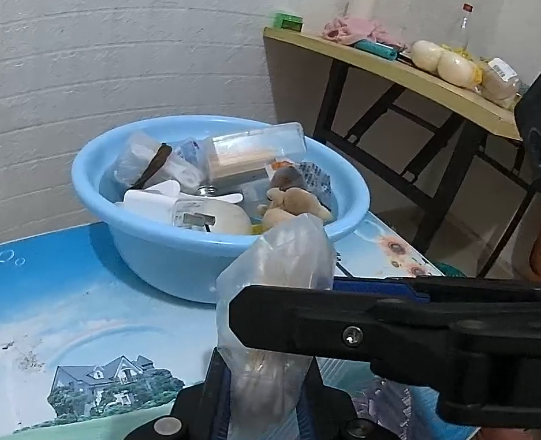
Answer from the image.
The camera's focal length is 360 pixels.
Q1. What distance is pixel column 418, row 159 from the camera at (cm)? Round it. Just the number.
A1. 71

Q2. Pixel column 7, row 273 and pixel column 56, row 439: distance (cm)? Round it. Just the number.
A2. 18

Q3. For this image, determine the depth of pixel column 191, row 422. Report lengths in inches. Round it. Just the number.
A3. 3

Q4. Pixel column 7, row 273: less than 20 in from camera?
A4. Yes

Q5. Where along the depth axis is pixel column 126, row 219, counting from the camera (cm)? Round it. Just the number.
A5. 20

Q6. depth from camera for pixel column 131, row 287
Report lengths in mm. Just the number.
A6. 283

